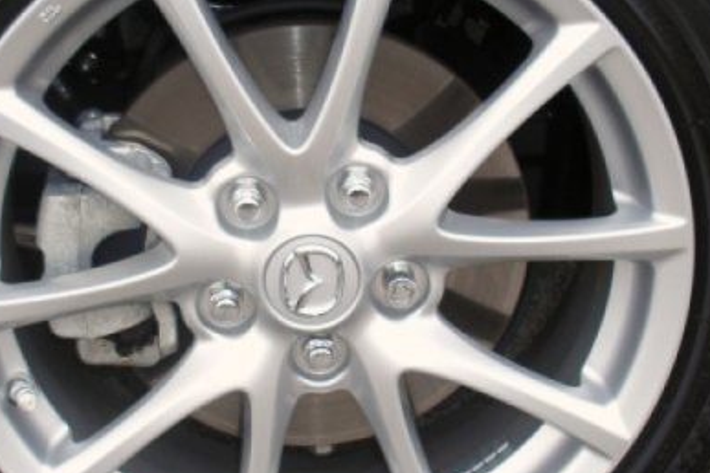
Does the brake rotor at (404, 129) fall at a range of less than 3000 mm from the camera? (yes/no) Yes.
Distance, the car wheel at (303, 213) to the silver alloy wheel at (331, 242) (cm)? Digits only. 2.5
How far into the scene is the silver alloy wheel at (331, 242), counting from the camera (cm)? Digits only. 136.6
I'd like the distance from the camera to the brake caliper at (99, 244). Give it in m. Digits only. 1.463
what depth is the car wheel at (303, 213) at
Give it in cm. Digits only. 136.6
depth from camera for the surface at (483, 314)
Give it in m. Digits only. 1.543
